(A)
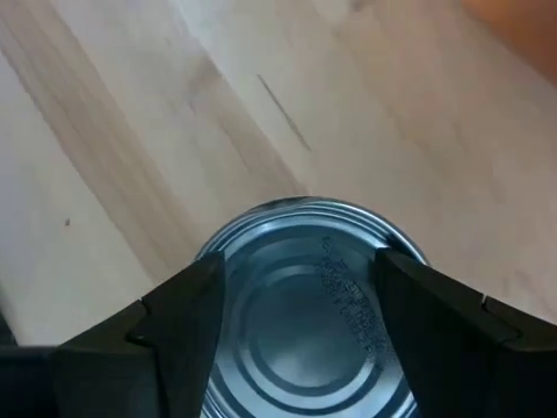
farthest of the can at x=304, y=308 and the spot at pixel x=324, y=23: The spot at pixel x=324, y=23.
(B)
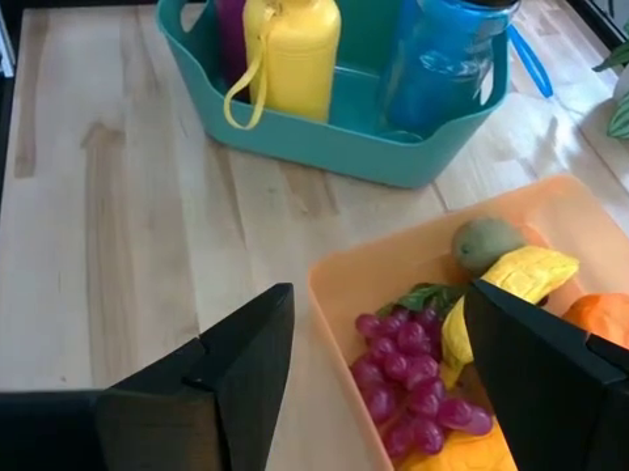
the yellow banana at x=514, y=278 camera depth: 10.9 inches.
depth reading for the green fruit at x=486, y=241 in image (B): 12.1 inches.
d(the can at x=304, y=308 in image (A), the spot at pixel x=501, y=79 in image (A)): 4.2 inches.
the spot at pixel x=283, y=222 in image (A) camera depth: 4.6 inches.
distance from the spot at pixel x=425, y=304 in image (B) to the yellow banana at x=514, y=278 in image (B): 2.5 inches.
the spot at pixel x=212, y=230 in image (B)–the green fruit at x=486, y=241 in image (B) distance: 8.8 inches.
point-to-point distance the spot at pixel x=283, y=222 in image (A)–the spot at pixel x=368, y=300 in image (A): 1.4 inches.
